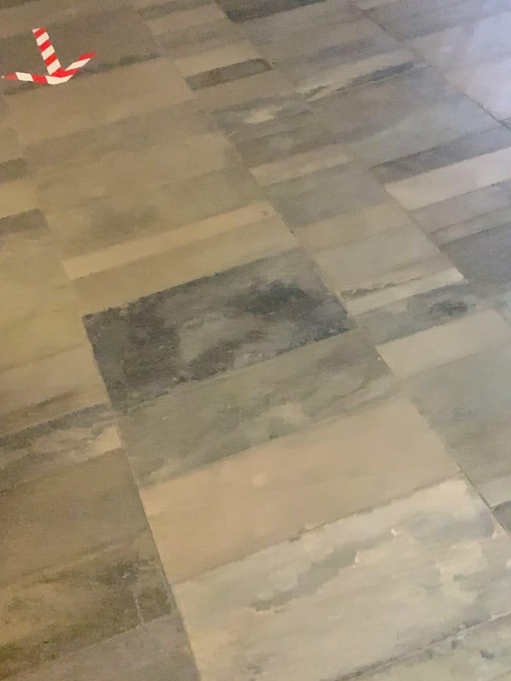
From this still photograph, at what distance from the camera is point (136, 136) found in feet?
8.91

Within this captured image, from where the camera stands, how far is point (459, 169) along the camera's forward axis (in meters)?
2.42

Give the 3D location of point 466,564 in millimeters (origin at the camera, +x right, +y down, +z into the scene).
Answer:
(373, 395, 1545)

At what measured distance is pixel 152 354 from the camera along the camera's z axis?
2.01 meters

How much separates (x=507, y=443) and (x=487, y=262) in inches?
22.4

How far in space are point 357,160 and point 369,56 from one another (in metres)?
0.66

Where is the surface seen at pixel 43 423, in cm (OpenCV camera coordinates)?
(-47, 18, 189)

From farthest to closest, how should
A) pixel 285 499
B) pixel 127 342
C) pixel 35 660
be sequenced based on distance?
pixel 127 342, pixel 285 499, pixel 35 660

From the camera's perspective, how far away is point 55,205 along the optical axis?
2.49 m

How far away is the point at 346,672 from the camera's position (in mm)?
1426

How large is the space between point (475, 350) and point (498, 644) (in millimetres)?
680

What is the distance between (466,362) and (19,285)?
1155mm

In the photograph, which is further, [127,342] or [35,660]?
[127,342]

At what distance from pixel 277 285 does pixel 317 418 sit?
442 millimetres

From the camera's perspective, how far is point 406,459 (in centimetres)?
172

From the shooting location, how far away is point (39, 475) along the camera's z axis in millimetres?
1782

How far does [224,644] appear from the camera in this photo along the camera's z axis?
1482mm

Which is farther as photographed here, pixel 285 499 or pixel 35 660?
pixel 285 499

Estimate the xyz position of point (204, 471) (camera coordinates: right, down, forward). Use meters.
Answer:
(-0.10, 0.26, 1.75)

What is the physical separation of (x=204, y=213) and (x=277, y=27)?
1.18 m

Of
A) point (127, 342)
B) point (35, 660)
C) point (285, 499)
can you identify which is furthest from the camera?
point (127, 342)

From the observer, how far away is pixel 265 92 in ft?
9.32
